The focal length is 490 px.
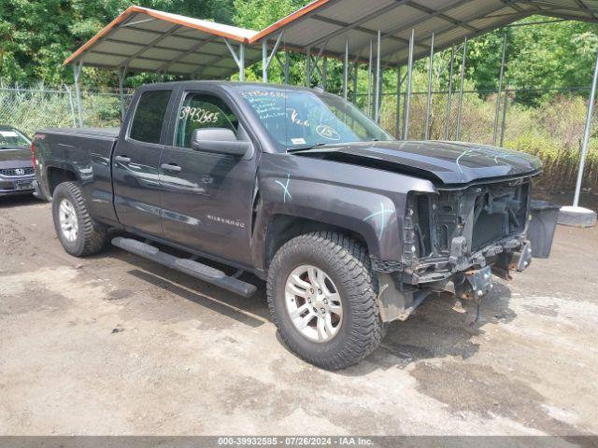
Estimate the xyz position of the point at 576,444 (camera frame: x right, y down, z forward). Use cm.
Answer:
(157, 125, 276)

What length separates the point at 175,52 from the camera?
13.6 meters

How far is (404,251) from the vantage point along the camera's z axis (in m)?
3.00

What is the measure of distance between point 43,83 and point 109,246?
1812cm

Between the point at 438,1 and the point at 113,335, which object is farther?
the point at 438,1

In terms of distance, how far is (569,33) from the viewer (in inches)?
1038

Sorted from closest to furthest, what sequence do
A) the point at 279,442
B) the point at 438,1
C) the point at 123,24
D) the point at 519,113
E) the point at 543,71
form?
the point at 279,442
the point at 438,1
the point at 123,24
the point at 519,113
the point at 543,71

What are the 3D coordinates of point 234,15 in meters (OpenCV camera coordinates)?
(-3.32, -10.83, 25.39)

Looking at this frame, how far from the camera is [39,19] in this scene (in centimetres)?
2064

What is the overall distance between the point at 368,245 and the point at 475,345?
5.00ft

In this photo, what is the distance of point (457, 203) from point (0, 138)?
10287 mm

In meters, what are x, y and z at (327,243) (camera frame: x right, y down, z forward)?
(0.19, 0.13, 3.33)

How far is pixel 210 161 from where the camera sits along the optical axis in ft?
13.4

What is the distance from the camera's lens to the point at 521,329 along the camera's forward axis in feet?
13.9

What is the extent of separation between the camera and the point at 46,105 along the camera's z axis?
17406mm

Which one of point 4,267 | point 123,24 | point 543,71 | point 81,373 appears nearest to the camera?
point 81,373

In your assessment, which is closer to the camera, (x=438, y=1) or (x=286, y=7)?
(x=438, y=1)

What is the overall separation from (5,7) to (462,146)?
22971 millimetres

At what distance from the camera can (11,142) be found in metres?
10.3

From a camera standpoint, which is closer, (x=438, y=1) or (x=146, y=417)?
(x=146, y=417)

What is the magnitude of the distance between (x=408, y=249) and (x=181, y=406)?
5.62 feet

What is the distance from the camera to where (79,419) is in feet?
9.59

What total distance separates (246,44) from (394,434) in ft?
28.8
